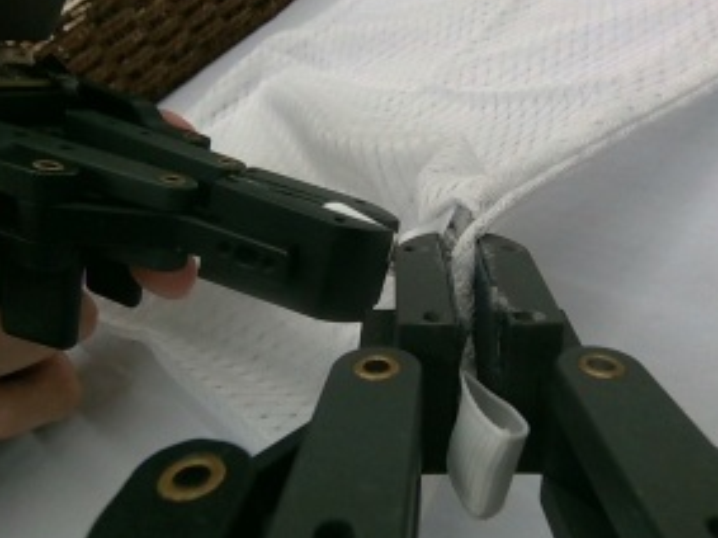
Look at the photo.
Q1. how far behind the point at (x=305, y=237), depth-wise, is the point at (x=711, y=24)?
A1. About 0.087 m.

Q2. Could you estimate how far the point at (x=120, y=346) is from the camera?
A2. Approximately 0.222 m.

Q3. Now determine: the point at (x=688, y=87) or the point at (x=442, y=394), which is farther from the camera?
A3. Looks like the point at (x=688, y=87).

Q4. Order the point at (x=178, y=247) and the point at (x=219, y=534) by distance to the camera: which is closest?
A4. Looks like the point at (x=219, y=534).

